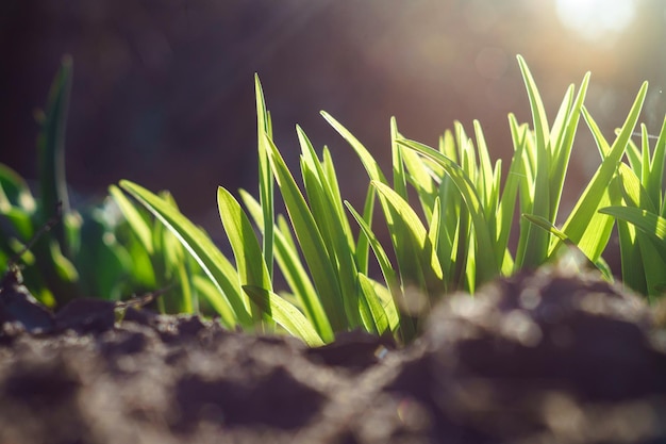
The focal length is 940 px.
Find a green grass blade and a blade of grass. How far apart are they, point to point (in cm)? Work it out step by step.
Green grass blade: at (539, 173), depth ~ 51.0 cm
Blade of grass: at (311, 243), depth ~ 51.9 cm
Gap across the image ~ 13.0 cm
Depth gap = 51.9 - 51.0 = 0.9 cm
Distance = sqrt(gap across the image**2 + depth gap**2) = sqrt(13.0**2 + 0.9**2) = 13.0 cm
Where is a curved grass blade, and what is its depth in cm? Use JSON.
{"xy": [265, 174], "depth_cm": 52.4}
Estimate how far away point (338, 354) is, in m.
0.436
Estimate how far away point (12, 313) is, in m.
0.488
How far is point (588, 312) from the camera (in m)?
0.337
